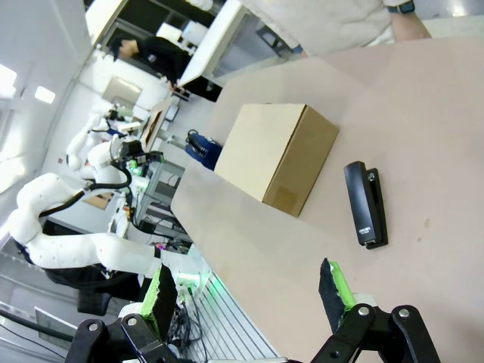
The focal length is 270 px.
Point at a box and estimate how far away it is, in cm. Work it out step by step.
Pixel: (277, 145)
Opposite edges: (254, 196), (297, 104)
Span in pixels = √((297 - 254)² + (196 - 104)²) = 102 px
Physical span ≈ 18.1 cm
Distance = focal length × physical span / span in pixels = 270 × 18.1 / 102 = 47.9 cm
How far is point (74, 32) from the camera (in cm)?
325.7
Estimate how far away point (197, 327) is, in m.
0.88
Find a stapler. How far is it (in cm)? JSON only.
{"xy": [361, 181], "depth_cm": 34.6}
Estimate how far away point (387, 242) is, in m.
0.33
